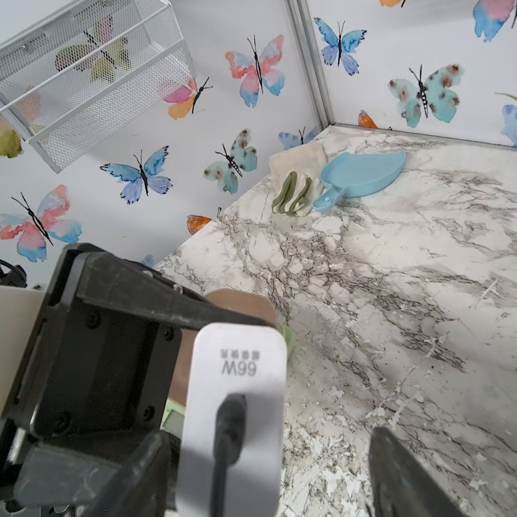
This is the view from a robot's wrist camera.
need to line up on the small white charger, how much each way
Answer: Needs 0.7 centimeters left and 2.6 centimeters up to point at the small white charger.
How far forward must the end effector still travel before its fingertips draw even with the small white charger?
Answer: Approx. 0.6 centimeters.
